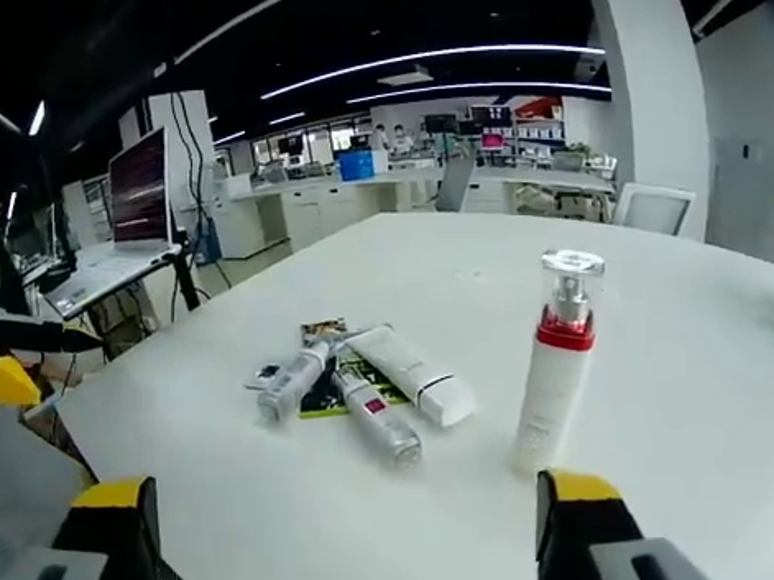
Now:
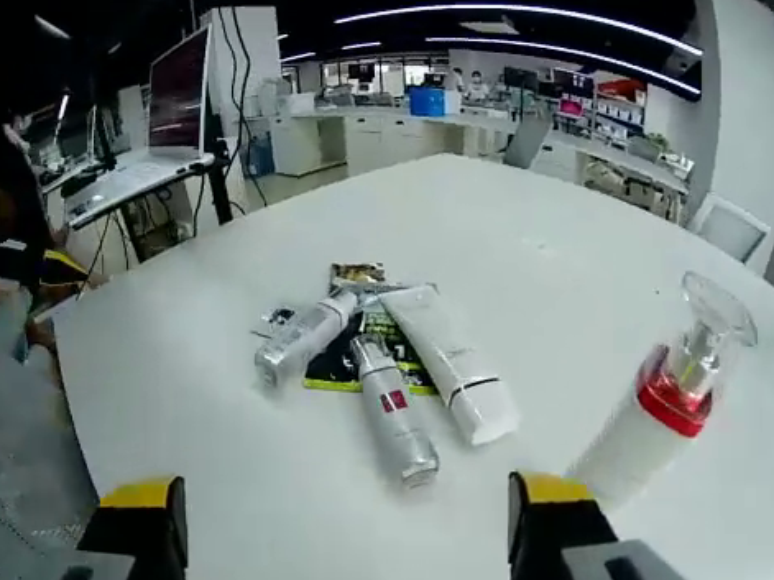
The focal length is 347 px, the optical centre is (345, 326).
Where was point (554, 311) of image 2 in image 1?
[493, 322]
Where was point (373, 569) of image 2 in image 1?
[390, 533]
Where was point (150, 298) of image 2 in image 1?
[146, 375]
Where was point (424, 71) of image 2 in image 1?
[350, 134]
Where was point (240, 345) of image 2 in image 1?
[238, 398]
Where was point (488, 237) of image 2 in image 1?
[428, 278]
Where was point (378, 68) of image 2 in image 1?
[306, 138]
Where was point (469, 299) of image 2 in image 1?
[419, 330]
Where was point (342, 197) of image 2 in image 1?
[297, 269]
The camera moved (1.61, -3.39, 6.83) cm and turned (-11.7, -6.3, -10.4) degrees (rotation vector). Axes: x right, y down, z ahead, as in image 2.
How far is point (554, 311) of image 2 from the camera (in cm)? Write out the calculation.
Match in image 1: (493, 322)
Lens distortion: too large to triangulate
Depth by eye ≈ 33.0 cm
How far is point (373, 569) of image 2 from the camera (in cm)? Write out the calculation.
Match in image 1: (390, 533)
Lens distortion: too large to triangulate
Depth by eye ≈ 16.0 cm
